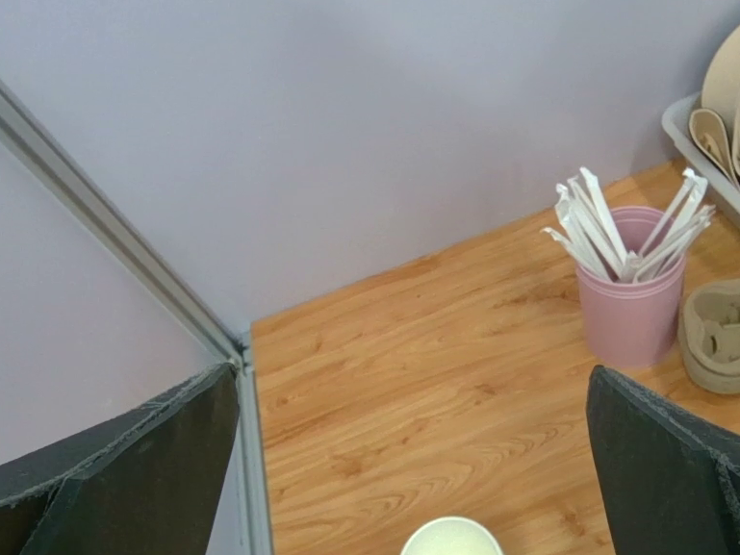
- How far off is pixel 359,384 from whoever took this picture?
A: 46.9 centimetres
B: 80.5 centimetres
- B
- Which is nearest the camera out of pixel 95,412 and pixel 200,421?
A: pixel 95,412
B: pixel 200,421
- B
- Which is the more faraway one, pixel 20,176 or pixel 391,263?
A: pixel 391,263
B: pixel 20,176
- A
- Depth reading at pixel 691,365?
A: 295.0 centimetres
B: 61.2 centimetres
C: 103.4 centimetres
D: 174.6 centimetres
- B
